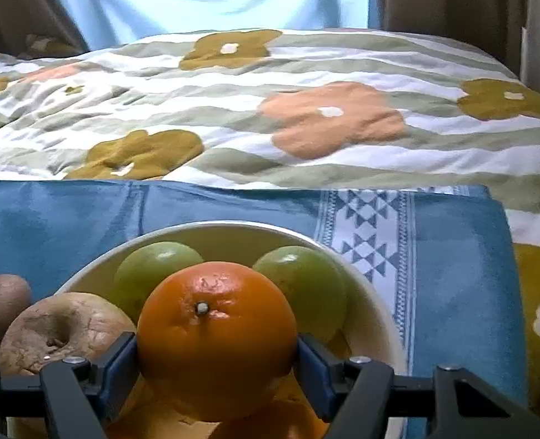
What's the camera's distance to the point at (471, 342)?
0.205 m
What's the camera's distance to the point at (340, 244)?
0.283 m
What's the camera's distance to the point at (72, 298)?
0.178 m
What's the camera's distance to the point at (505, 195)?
0.558 m
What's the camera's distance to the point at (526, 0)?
0.951 m
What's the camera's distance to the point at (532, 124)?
0.652 m
